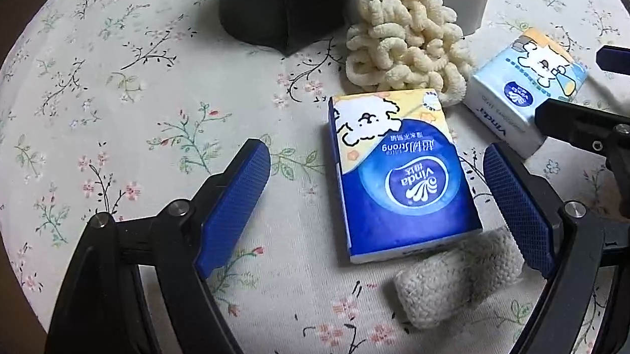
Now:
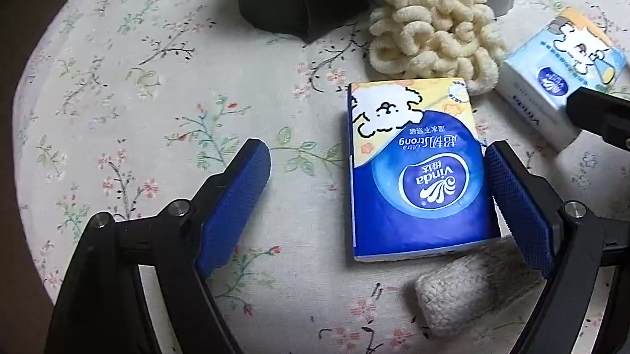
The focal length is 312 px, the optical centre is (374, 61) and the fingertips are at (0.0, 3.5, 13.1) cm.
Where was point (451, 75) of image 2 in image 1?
[423, 87]
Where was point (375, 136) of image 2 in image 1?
[359, 144]
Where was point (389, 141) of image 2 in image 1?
[373, 147]
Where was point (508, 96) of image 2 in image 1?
[475, 108]
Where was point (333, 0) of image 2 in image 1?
[312, 15]
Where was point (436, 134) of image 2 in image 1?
[415, 139]
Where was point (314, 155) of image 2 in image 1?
[293, 161]
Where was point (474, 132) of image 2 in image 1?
[449, 137]
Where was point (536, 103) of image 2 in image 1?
[503, 114]
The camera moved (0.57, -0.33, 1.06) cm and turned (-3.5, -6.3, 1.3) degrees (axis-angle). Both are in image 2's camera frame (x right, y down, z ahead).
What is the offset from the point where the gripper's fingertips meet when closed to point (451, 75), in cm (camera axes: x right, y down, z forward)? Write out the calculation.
Same point in image 1: (423, 87)
Lens distortion: small
Corrected for the turn = (423, 87) rotated by (3.5, 6.3, -1.3) degrees = (459, 67)
Shift in x = 459 - 451 = 8 px, too small to triangulate
Estimated depth ≈ 14.1 cm
Right of the camera = (x - centre x) × depth / focal length = (451 - 374) × 14.1 / 312 = 3.5 cm
Down from the camera = (y - centre y) × depth / focal length = (75 - 61) × 14.1 / 312 = 0.6 cm
From the fingertips = (right, down, depth) - fingertips = (3.5, 0.6, 14.1) - (0.0, 3.5, 13.1) = (3.5, -2.9, 1.0) cm
If I closed now, would that point be between the fingertips? no
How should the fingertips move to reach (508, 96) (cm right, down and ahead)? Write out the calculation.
Same point in image 1: (475, 108)
Lens distortion: small
Corrected for the turn = (475, 108) rotated by (3.5, 6.3, -1.3) degrees = (514, 87)
Shift in y = 87 - 96 = -9 px, too small to triangulate
Estimated depth ≈ 14.8 cm
Right of the camera ≈ 6.9 cm
Down from the camera ≈ 1.8 cm
From the fingertips = (right, down, depth) - fingertips = (6.9, 1.8, 14.8) - (0.0, 3.5, 13.1) = (6.9, -1.7, 1.7) cm
If I closed now, would that point be between the fingertips? no
